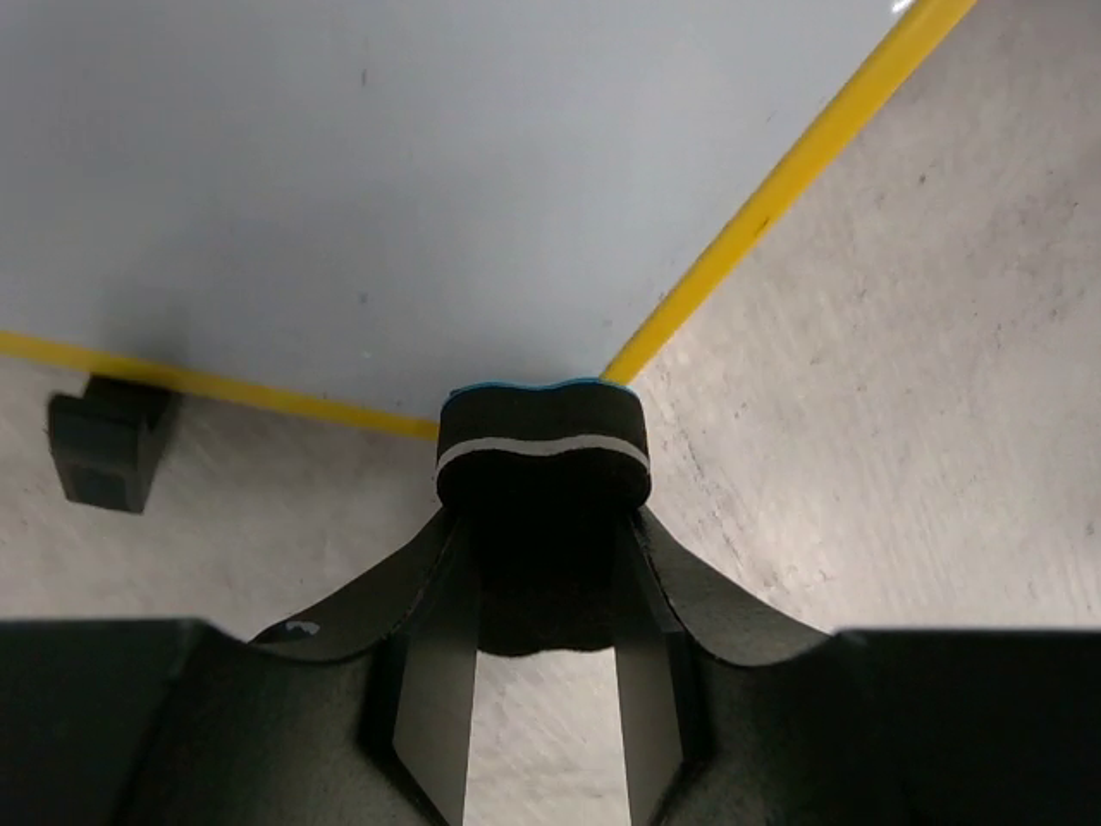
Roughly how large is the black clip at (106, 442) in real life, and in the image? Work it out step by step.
Actual size ~ 2.3 cm
Opposite edges: (94, 505), (119, 380)
Size in pixels = sqrt((119 - 94)**2 + (505 - 380)**2) = 127 px
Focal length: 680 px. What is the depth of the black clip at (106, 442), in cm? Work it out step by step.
Depth = focal length * actual size / size in pixels = 680 * 2.3 / 127 = 12.3 cm
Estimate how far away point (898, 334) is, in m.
0.171
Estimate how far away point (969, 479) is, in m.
0.193
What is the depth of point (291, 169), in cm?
11.7
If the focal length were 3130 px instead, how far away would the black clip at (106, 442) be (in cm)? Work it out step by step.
Depth = focal length * actual size / size in pixels = 3130 * 2.3 / 127 = 56.7 cm
